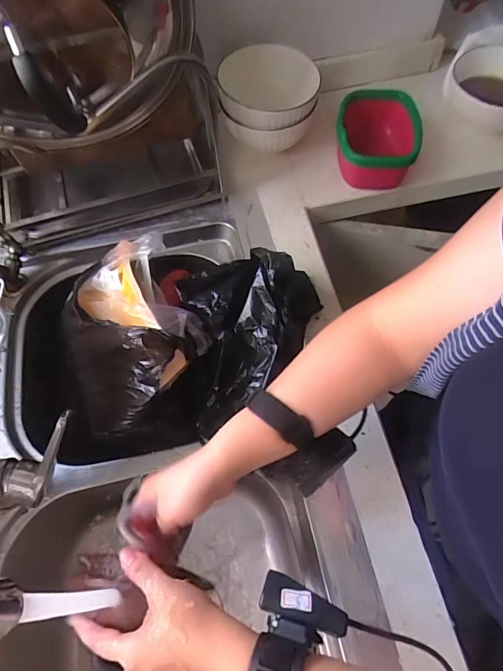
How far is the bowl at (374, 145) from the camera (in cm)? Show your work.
Edge pixels: (379, 89), (379, 190)
Real size ≈ 15.8 cm
Apparent size = 190 - 89 = 101 px
Focal length ≈ 410 px
Depth = focal length * real size / apparent size = 410 * 15.8 / 101 = 64.1 cm
